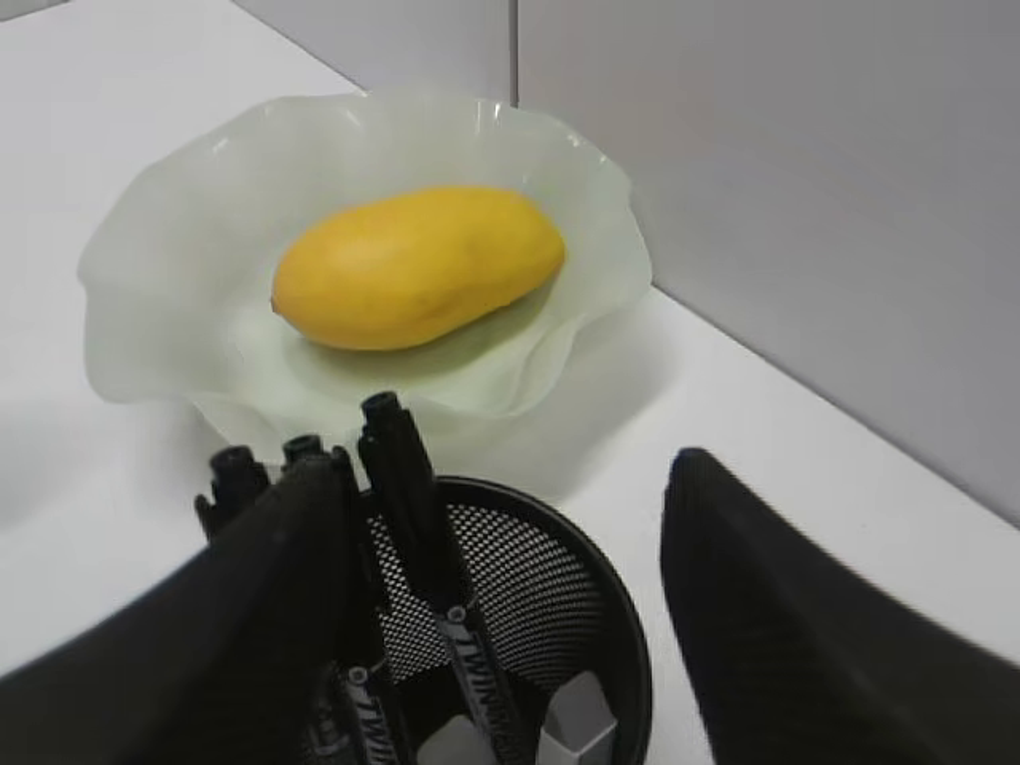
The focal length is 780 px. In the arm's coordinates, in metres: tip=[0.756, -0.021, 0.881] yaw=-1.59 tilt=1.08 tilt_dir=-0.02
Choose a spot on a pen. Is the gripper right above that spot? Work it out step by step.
Pen: pixel (391, 447)
Where the gripper would land: (507, 731)
Offset right in the picture ≈ -0.021 m
Offset up in the picture ≈ 0.023 m
Picture right, in the arm's axes = (cos(yaw), sin(yaw)) = (cos(-1.59), sin(-1.59)) = (-0.019, -1.000)
Picture up, in the arm's axes = (-sin(yaw), cos(yaw)) = (1.000, -0.019)
Move = offset right × picture right + offset up × picture up = -0.021 × (-0.019, -1.000) + 0.023 × (1.000, -0.019) = (0.023, 0.021) m
Goal = tip + move = (0.756, -0.021) + (0.023, 0.021) = (0.779, 0.000) m
Length of the move = √(0.023² + 0.021²) = 0.031 m
Lined up (within 0.02 m)? 0.031 ≥ 0.02, so no
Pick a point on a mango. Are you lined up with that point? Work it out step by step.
Mango: pixel (394, 271)
Where the gripper would land: (507, 731)
Offset right in the picture ≈ -0.040 m
Offset up in the picture ≈ 0.157 m
Picture right, in the arm's axes = (cos(yaw), sin(yaw)) = (cos(-1.59), sin(-1.59)) = (-0.019, -1.000)
Picture up, in the arm's axes = (-sin(yaw), cos(yaw)) = (1.000, -0.019)
Move = offset right × picture right + offset up × picture up = -0.040 × (-0.019, -1.000) + 0.157 × (1.000, -0.019) = (0.158, 0.037) m
Goal = tip + move = (0.756, -0.021) + (0.158, 0.037) = (0.914, 0.016) m
Length of the move = √(0.158² + 0.037²) = 0.162 m
Lined up (within 0.02 m)? 0.162 ≥ 0.02, so no
